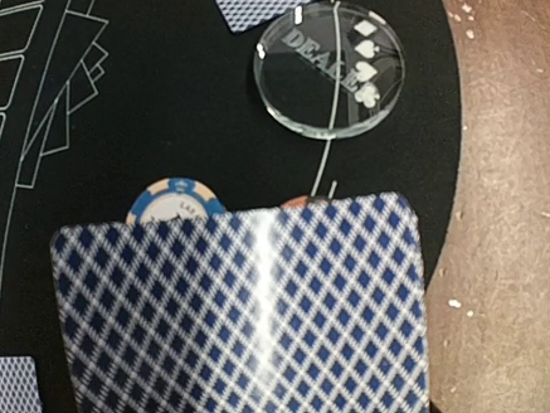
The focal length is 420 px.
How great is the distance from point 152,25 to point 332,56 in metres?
0.089

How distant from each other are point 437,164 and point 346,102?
0.042m

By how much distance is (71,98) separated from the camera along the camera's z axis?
0.183m

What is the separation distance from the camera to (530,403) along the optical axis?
0.423 feet

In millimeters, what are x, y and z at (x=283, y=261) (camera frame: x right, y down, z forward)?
(1, 8, 63)

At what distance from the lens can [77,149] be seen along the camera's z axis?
0.578 feet

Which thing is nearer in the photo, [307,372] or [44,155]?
[307,372]

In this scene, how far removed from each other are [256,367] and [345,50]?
13.6cm

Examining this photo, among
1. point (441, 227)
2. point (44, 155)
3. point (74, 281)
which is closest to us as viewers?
point (74, 281)

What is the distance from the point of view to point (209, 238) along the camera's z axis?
0.204 ft

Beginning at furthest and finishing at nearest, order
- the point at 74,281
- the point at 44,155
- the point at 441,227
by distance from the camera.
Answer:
1. the point at 44,155
2. the point at 441,227
3. the point at 74,281

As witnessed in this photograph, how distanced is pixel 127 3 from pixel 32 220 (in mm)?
118

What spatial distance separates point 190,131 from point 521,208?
13.6 cm

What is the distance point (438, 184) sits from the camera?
15.0cm

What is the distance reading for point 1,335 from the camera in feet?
0.533

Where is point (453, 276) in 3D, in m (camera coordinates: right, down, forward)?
(0.065, 0.026, 0.144)

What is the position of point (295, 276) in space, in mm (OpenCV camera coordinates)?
(3, 11, 63)

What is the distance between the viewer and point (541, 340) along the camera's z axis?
13.3 cm

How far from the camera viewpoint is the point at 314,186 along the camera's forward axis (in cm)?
15.6

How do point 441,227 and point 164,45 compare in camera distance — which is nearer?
point 441,227

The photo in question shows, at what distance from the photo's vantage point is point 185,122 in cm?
17.0

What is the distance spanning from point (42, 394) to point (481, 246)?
0.623 ft

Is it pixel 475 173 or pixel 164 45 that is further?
pixel 164 45
